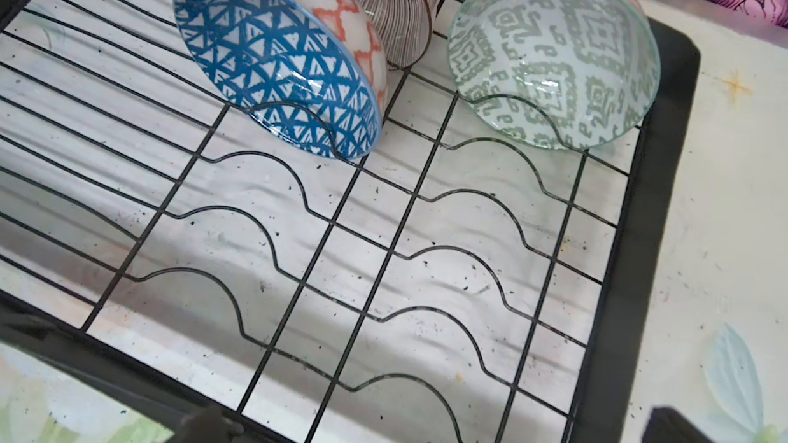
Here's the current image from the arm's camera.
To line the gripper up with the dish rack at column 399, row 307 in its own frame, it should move 1.9 cm to the left and 8.6 cm down.
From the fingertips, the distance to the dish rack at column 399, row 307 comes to 16.2 cm.
